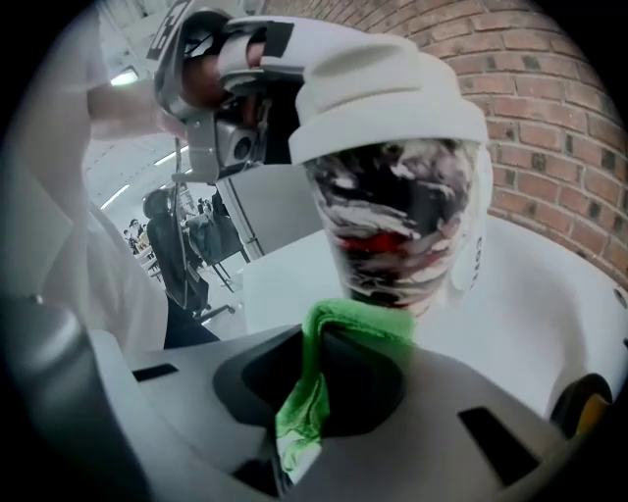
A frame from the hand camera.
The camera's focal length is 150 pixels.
Query: Camera-to-spot at pixel [252, 266] range?
Result: 0.332 meters
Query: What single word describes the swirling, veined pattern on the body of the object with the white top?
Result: Marbled
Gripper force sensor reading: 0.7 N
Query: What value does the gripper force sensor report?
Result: The gripper force sensor reports 0.7 N.
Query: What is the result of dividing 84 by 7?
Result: It is twelve
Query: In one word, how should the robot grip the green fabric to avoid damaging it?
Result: Gently
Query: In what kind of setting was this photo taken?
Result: An indoor room or workspace
Query: What distance separates the drink container seen at [402, 197] from the camera?
Result: 0.048 meters
